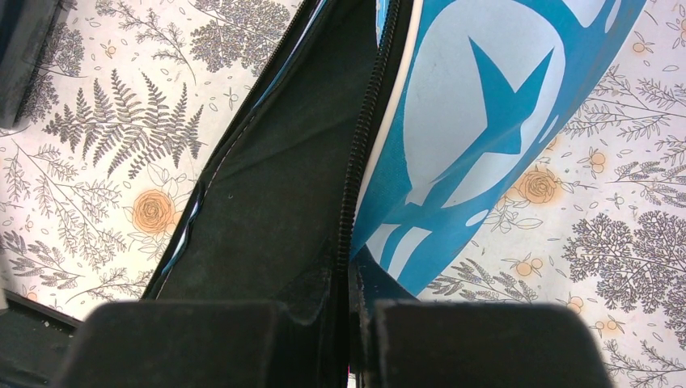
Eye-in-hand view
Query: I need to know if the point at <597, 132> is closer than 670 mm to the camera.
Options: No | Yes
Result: Yes
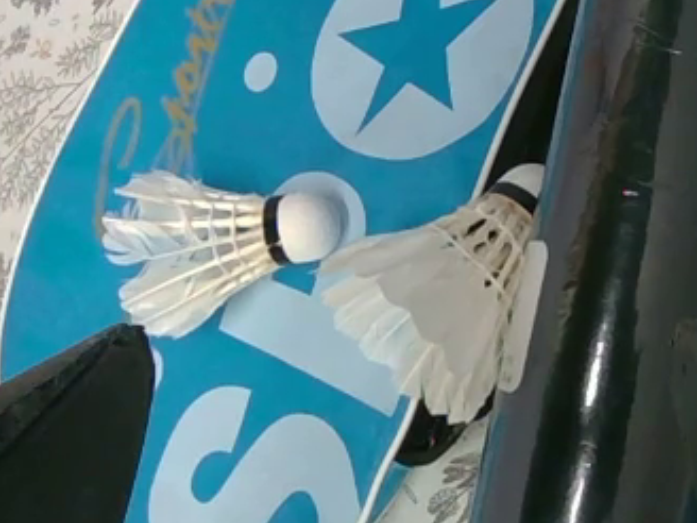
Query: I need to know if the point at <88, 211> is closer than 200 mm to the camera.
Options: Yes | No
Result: No
